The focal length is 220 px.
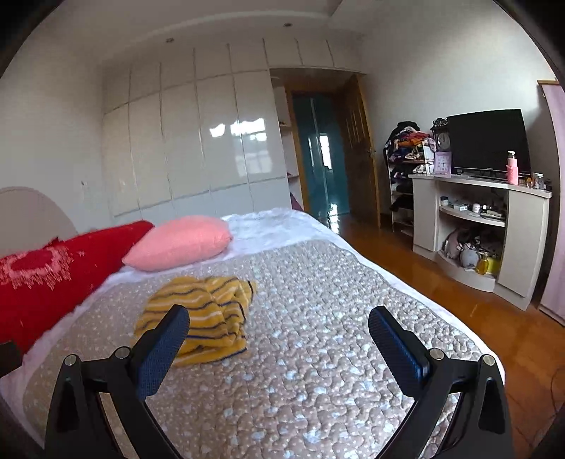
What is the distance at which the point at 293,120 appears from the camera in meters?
2.813

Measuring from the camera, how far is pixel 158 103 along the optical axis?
1877 millimetres

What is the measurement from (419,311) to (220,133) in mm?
2476

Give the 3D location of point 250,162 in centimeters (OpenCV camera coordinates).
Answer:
(-32.2, -91.7, 234.5)

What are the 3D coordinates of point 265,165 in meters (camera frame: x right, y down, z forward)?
(-0.163, -0.894, 2.389)

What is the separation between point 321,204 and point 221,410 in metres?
3.513

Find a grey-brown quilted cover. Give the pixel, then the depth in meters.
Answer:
(317, 334), 0.332 meters

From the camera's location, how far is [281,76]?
2272 millimetres

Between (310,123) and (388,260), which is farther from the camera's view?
(310,123)

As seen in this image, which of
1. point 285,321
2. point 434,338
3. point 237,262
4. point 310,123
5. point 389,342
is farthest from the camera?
point 310,123

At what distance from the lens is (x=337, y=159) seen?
3402mm

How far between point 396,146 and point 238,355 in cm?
234.3

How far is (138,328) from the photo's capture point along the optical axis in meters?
0.317

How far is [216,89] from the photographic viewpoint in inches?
78.68

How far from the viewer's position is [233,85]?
2028 millimetres

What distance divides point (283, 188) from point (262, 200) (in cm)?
28.7

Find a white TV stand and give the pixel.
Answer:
(476,218)

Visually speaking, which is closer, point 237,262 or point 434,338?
point 434,338

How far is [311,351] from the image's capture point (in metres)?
0.295
